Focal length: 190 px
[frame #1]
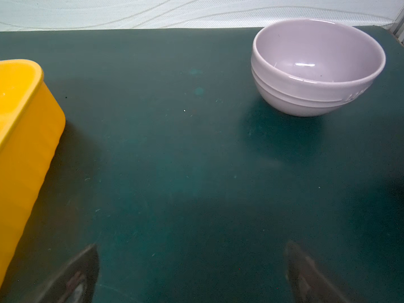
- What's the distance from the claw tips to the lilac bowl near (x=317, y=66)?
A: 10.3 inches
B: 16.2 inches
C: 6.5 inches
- A
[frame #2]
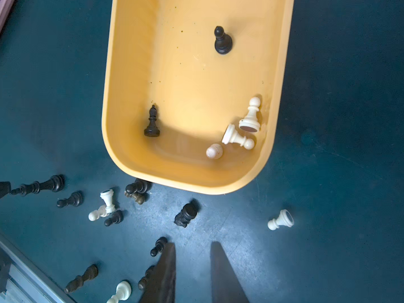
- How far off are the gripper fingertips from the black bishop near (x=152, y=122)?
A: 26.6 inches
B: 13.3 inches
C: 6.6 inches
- C
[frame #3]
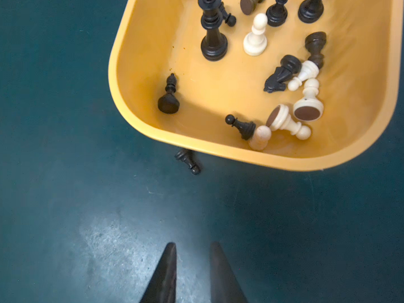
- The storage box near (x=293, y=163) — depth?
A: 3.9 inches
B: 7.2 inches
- A
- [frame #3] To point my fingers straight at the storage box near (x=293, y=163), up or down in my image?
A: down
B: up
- B
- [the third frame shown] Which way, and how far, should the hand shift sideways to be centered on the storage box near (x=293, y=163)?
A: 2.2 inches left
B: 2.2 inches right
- B
